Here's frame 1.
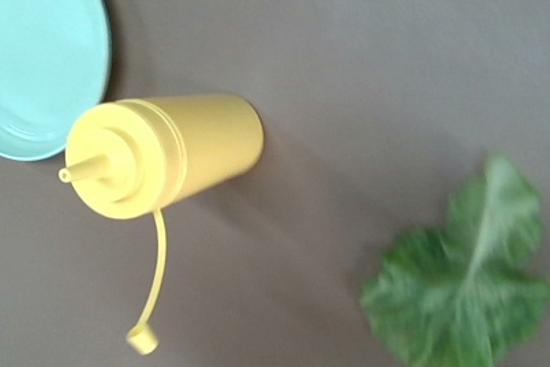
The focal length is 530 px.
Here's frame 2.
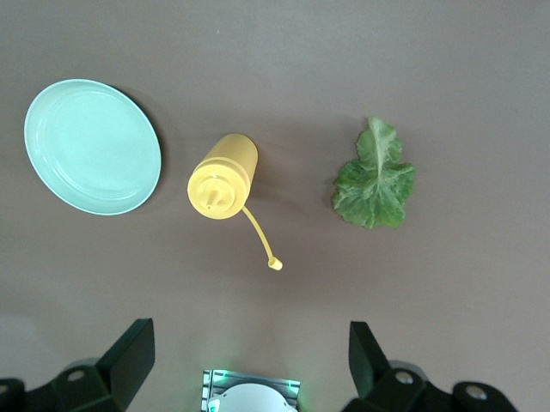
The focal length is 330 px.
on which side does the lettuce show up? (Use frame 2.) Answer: right
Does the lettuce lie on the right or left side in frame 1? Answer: right
